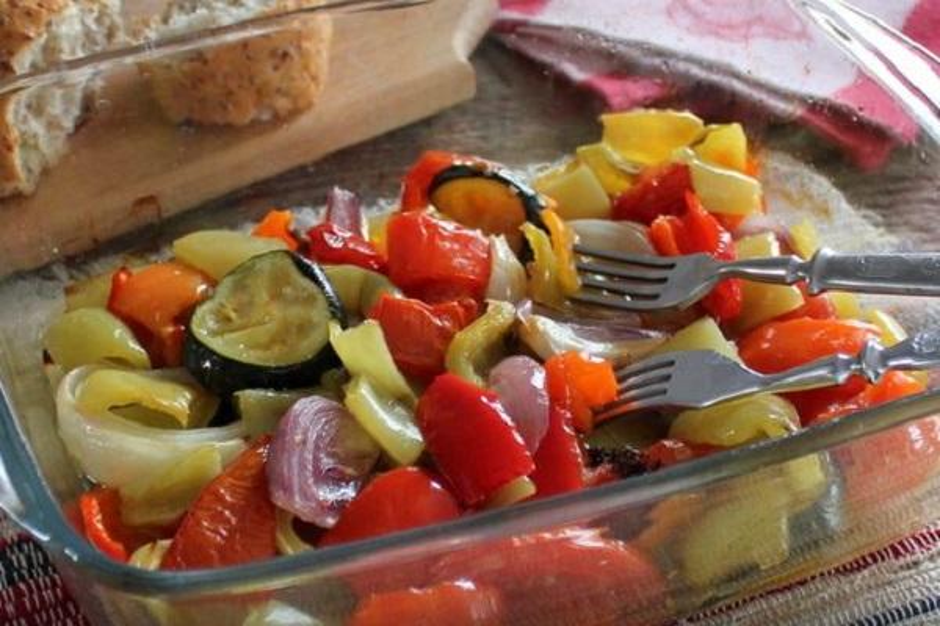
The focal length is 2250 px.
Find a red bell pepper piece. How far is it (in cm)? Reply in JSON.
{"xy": [807, 349], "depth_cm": 62.6}
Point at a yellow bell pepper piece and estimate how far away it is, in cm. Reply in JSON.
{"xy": [649, 133], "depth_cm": 72.2}
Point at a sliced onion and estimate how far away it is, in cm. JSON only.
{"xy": [130, 438], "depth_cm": 59.1}
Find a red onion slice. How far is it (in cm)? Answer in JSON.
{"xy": [318, 460], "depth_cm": 58.0}
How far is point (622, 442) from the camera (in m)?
0.61
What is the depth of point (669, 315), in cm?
65.4
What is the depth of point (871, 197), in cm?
70.6
